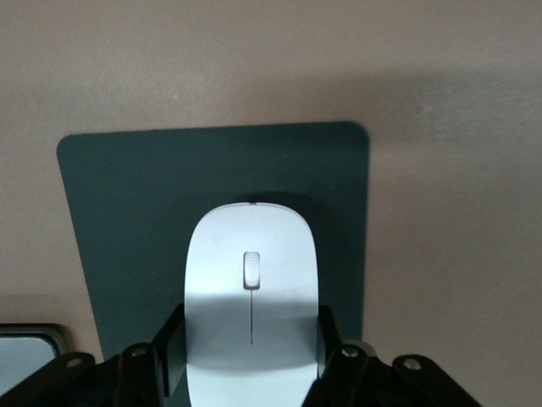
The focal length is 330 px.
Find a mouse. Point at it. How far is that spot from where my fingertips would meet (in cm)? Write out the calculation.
Where the fingertips would meet: at (253, 331), depth ≈ 16.4 cm
Mouse: at (251, 275), depth ≈ 14.1 cm
Ahead = object depth - fingertip depth = 14.1 - 16.4 = -2.3 cm
Right of the fingertips ≈ 0.1 cm
Down from the fingertips ≈ -3.3 cm
Straight-line distance = √(ahead² + right² + down²) = √((-2.3)² + 0.1² + (-3.3)²) = 4.0 cm
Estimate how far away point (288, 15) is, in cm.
15.2
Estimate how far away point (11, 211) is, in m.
0.184
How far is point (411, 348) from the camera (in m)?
0.198
